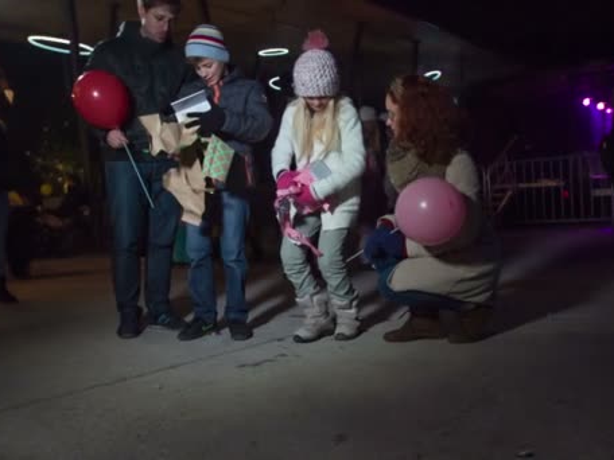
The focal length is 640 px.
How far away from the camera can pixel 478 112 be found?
46.0 ft

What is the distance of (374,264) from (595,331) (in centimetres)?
110

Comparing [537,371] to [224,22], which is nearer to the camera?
[537,371]

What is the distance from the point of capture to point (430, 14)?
9.72m

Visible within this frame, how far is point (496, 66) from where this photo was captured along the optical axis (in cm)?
1324

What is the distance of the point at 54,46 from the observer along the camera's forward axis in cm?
953

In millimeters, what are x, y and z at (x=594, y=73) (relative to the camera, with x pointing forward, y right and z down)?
(12367, 5535, -3020)

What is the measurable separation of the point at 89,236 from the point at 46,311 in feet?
20.4

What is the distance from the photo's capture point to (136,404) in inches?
89.1

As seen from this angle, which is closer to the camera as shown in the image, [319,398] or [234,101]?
[319,398]

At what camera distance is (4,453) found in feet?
6.12

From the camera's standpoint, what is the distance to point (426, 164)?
2.97 metres

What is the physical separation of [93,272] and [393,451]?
595cm

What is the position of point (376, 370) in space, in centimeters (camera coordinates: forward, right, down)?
(255, 27, 56)

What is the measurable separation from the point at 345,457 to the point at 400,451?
0.50 feet

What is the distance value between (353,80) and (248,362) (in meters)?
8.79

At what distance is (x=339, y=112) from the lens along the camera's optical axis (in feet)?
10.2

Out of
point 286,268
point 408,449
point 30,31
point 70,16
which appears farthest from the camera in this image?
point 30,31

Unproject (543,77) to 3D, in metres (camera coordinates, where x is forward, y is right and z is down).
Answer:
(13.17, 4.85, -3.13)

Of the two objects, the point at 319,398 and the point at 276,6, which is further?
the point at 276,6

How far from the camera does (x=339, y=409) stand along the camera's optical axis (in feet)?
6.88

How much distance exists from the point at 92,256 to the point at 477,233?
7630 mm

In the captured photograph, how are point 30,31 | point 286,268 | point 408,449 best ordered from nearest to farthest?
point 408,449 < point 286,268 < point 30,31
